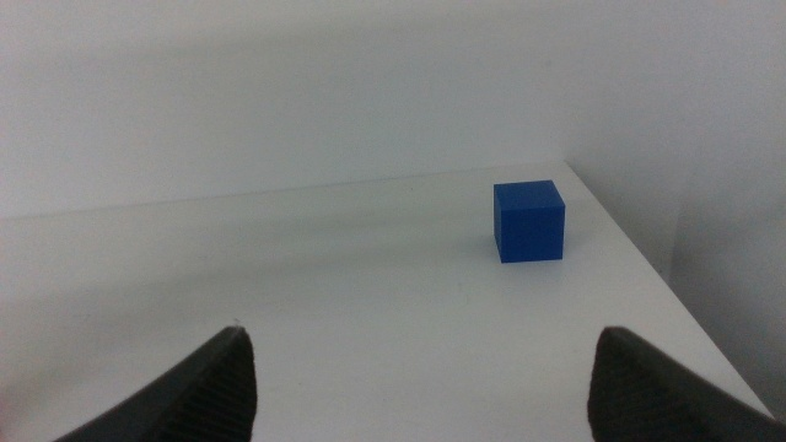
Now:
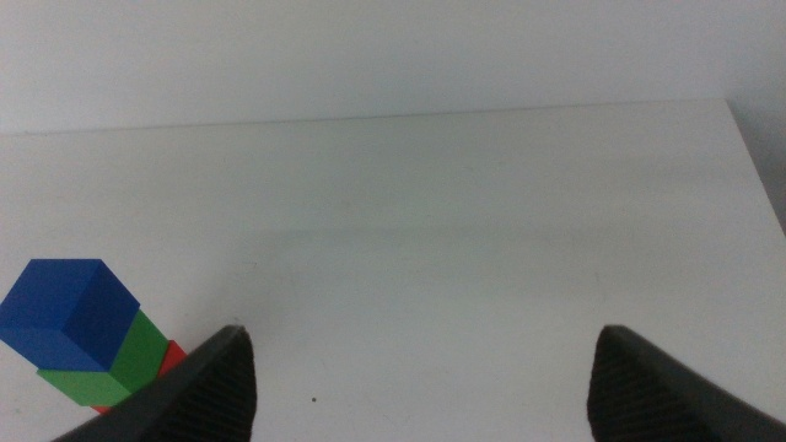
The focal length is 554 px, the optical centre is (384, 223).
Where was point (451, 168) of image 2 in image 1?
[311, 225]
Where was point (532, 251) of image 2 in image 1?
[388, 276]
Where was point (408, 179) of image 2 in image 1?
[267, 237]
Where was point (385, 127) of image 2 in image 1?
[248, 202]
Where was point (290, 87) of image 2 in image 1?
[150, 167]
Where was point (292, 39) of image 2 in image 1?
[152, 115]
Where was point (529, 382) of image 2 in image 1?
[383, 382]
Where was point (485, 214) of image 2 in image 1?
[343, 254]
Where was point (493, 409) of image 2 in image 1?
[341, 412]
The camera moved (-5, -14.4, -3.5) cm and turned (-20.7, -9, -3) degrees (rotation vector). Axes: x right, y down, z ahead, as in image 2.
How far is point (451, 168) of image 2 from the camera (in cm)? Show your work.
Same point in image 1: (311, 225)
Lens distortion: small
Corrected for the turn = (311, 225) rotated by (20.7, 9, 3) degrees = (403, 15)
Shift in y = 15 − 168 = -153 px
Pixels from centre = 15 − 223 = -208 px
Depth = (focal length × move down − pixels from centre × move ahead) / shift = (554 × (-14.4) − (-208) × (-3.5)) / (-153) = (-7977.6 − 728) / (-153) = -8705.6 / (-153) = 56.9 cm
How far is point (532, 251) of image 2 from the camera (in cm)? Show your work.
Same point in image 1: (388, 276)
Lens distortion: small
Corrected for the turn = (388, 276) rotated by (20.7, 9, 3) degrees = (481, 74)
Shift in y = 74 − 251 = -177 px
Pixels from centre = 74 − 223 = -149 px
Depth = (focal length × move down − pixels from centre × move ahead) / shift = (554 × (-14.4) − (-149) × (-3.5)) / (-177) = (-7977.6 − 521.5) / (-177) = -8499.1 / (-177) = 48.0 cm
